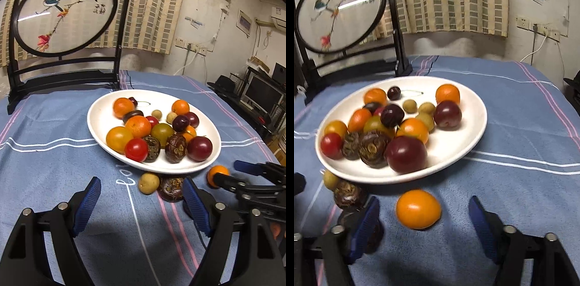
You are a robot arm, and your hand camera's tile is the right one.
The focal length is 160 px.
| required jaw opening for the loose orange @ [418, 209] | 4.0 cm |
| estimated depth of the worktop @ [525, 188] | 14.6 cm |
